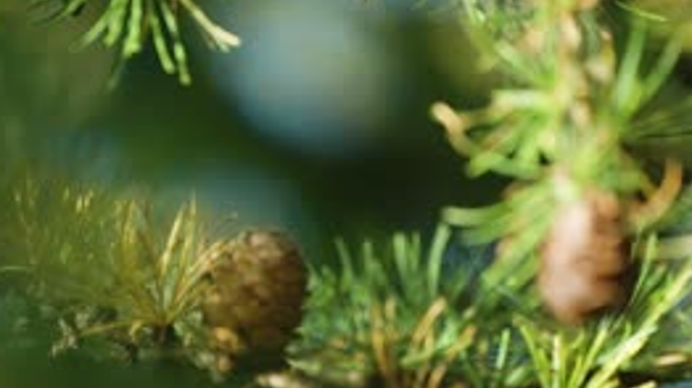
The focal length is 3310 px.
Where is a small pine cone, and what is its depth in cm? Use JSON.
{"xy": [254, 299], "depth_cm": 70.9}
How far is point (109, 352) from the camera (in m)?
0.76
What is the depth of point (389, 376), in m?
0.69
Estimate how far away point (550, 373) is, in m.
0.69
